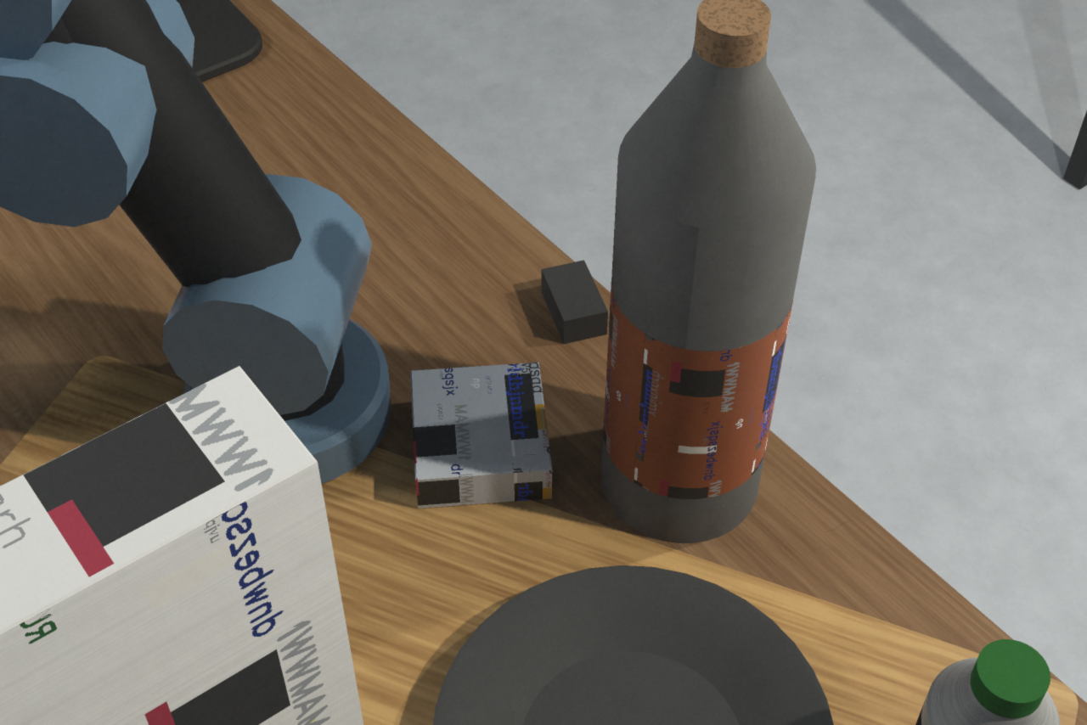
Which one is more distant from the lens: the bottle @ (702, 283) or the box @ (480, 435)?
box

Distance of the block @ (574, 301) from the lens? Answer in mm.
908

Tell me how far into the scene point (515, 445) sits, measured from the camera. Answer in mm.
824

